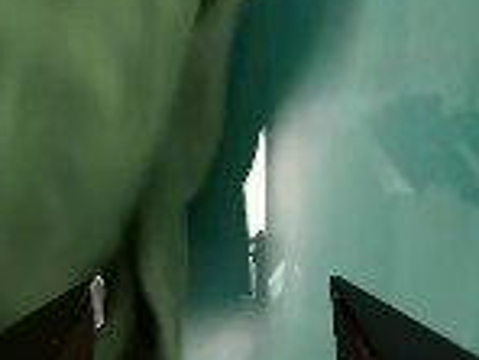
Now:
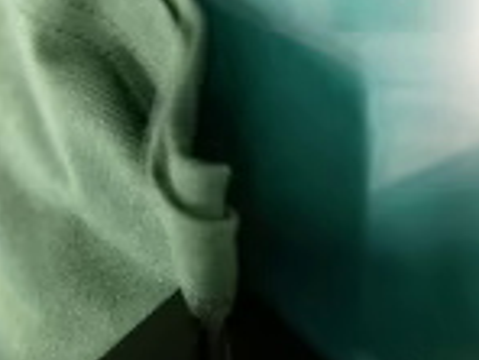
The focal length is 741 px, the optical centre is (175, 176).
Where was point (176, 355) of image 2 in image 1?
on the gripper
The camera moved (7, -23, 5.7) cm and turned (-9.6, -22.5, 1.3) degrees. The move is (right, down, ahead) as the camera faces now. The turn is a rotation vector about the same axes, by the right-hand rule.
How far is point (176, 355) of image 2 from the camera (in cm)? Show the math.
In image 1: it moves with the camera, so can't triangulate
Depth ≈ 14.9 cm
